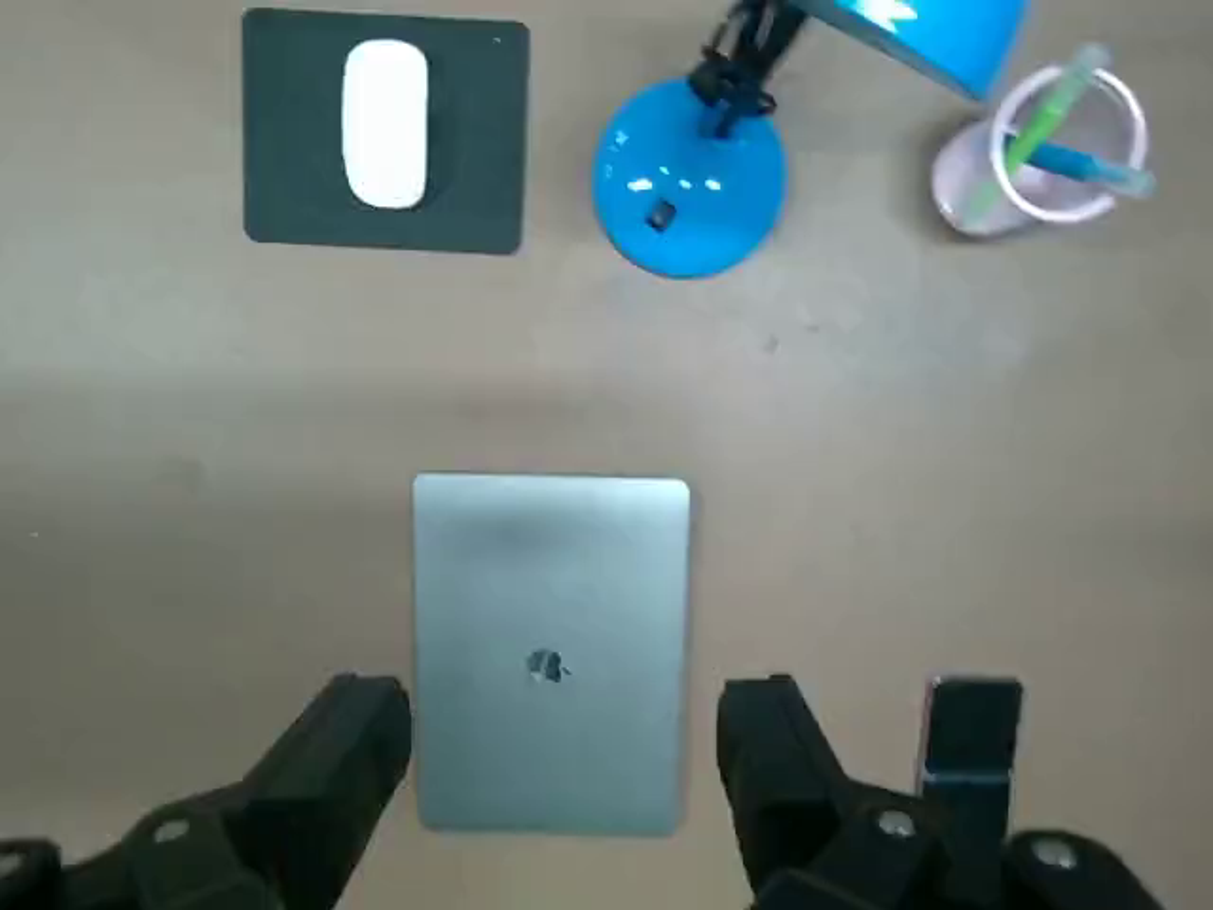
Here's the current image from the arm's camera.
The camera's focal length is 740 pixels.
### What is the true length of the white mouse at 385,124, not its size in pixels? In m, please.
0.111 m

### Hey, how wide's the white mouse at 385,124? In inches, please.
2.3 in

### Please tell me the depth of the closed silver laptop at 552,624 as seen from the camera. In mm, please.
578 mm

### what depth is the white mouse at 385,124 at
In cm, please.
50.6 cm

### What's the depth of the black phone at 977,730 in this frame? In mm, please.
587 mm

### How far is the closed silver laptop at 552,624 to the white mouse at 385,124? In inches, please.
15.2 in

